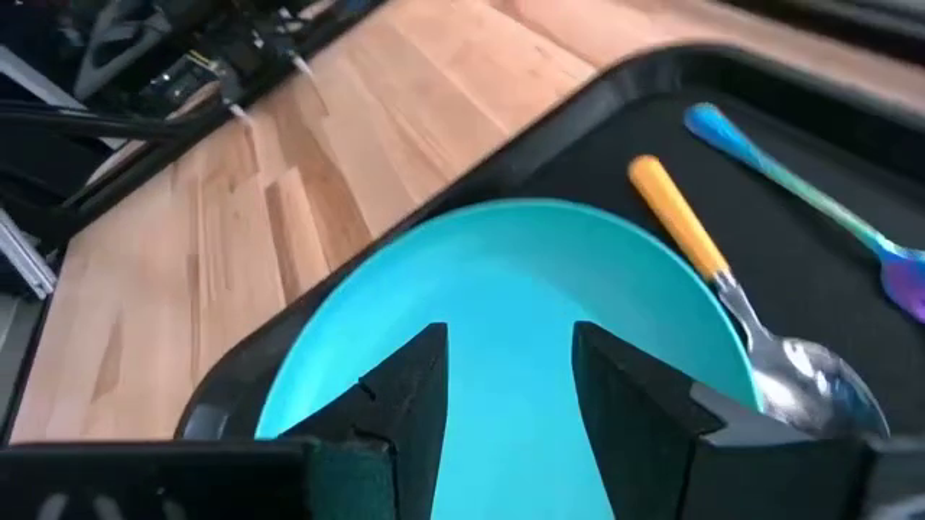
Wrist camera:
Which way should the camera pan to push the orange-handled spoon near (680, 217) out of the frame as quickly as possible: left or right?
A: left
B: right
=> A
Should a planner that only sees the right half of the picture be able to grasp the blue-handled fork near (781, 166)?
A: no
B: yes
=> B
